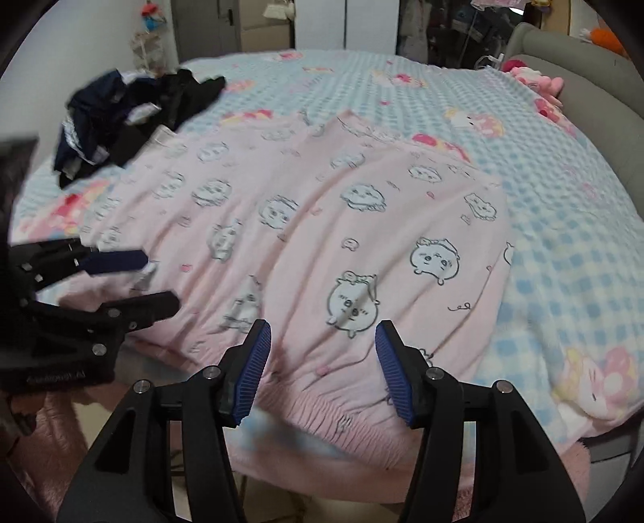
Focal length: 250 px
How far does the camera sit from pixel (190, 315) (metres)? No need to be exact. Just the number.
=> 0.15
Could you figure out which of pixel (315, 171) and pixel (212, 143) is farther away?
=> pixel (212, 143)
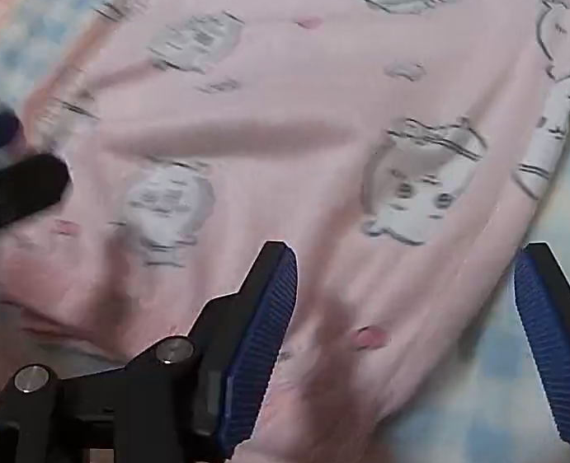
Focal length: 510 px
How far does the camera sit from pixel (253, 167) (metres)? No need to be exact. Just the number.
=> 0.17
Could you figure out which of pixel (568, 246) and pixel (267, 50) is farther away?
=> pixel (267, 50)
